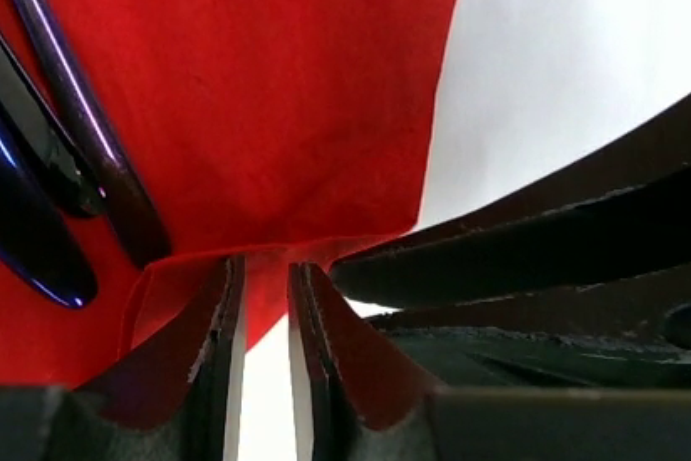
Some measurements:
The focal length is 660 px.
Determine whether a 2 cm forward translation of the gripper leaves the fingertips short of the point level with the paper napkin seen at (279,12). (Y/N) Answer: Y.
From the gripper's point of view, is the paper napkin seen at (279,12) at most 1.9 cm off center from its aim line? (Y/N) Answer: N.
